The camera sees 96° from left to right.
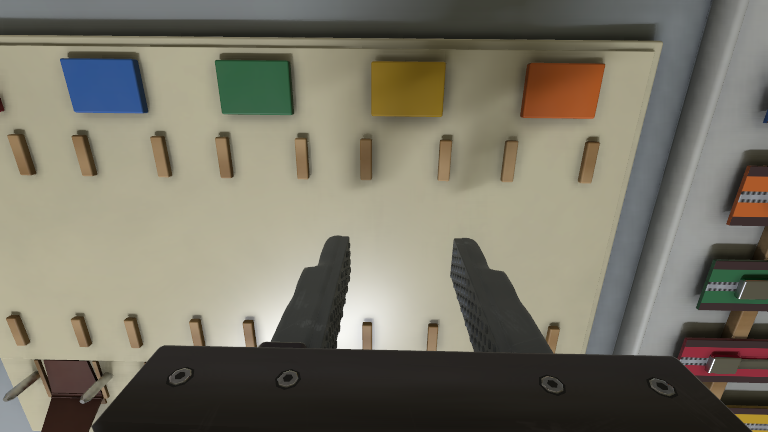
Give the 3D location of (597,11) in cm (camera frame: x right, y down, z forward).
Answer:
(10.7, -10.3, 17.4)

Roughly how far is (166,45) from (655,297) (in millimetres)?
304

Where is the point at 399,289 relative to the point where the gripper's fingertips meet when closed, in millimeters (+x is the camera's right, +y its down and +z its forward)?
(2, 27, 51)

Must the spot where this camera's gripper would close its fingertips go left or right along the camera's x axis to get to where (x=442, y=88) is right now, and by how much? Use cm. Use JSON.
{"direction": "right", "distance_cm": 2.1}

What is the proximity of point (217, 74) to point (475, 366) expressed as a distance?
0.566ft

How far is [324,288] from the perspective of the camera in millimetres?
118

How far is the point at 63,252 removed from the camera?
0.685 ft

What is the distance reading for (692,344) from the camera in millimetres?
223

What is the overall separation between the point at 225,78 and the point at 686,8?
0.232 m

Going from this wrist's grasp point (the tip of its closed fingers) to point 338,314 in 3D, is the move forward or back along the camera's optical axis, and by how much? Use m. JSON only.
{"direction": "back", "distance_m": 0.036}

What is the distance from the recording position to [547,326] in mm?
220

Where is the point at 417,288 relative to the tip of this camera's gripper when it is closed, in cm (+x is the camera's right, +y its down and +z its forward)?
(1.3, 2.6, 5.0)

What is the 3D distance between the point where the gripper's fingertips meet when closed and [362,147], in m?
0.060

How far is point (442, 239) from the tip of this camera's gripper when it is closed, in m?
0.047

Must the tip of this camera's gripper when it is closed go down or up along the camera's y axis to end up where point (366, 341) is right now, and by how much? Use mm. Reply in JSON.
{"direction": "down", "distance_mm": 62}

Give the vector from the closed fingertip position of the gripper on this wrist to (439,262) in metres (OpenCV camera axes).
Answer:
(0.025, 0.009, 0.044)

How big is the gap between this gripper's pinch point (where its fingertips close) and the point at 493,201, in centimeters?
6.7

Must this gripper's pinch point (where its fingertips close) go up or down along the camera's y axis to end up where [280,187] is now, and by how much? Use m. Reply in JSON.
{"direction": "up", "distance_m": 0.035}

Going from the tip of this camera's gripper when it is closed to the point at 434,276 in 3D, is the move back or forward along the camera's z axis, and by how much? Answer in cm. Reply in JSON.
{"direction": "forward", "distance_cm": 4.7}

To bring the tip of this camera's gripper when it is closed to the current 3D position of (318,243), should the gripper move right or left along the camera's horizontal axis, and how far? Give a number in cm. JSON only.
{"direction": "left", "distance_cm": 4.6}
